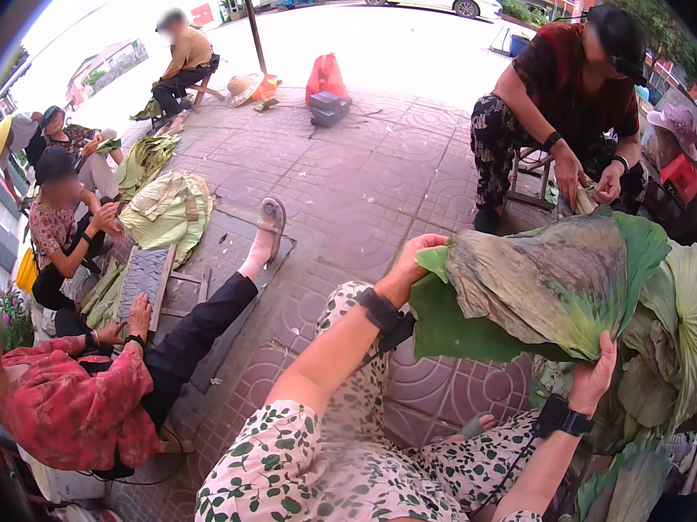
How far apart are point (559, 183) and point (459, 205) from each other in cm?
48.9

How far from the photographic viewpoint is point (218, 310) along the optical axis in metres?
0.687

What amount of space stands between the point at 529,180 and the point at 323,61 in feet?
4.451

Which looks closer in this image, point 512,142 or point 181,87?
point 512,142

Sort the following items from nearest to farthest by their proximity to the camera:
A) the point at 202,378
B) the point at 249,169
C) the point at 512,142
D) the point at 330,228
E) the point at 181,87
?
the point at 512,142
the point at 202,378
the point at 330,228
the point at 249,169
the point at 181,87

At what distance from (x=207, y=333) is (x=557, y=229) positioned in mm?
896

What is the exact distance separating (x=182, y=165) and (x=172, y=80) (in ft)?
2.849

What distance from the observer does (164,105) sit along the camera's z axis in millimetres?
1665

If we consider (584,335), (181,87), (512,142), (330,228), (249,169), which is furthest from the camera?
(181,87)

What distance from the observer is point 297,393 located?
0.299 metres

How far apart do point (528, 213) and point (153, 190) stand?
5.641 feet

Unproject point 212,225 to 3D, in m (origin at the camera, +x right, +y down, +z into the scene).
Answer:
(-0.607, -0.161, 1.085)

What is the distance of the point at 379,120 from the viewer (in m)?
1.394

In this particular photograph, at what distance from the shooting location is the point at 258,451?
0.175 meters

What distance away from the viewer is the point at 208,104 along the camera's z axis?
71.77 inches

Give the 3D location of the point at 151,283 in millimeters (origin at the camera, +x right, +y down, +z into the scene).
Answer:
(-641, 65, 699)

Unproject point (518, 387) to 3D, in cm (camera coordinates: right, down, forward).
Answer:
(53.3, 39.7, 65.4)

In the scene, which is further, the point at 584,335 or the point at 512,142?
the point at 512,142

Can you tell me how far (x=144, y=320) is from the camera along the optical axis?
61.3 cm

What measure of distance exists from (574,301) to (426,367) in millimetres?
501

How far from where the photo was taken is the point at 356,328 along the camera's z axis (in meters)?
0.344

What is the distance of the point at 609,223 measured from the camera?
358 mm

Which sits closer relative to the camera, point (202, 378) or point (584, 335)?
point (584, 335)
